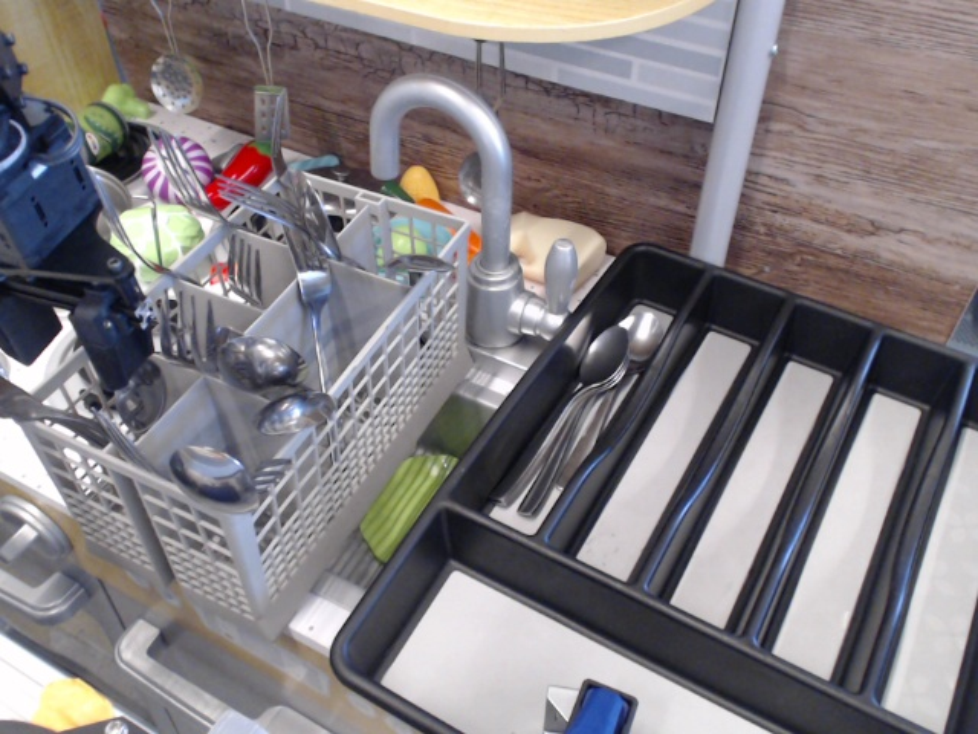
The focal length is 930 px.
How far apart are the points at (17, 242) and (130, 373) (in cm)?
7.6
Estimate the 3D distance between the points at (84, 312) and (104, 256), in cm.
2.3
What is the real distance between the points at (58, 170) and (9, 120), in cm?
2.4
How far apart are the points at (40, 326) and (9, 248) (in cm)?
7.6
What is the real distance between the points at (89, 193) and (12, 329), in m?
0.076
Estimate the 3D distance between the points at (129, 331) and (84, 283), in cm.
3.5
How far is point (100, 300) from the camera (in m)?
0.359
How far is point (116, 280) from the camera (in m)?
0.348
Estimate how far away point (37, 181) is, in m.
0.346
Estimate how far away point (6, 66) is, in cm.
32.7
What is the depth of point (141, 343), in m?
0.401
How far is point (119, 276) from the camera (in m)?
0.347
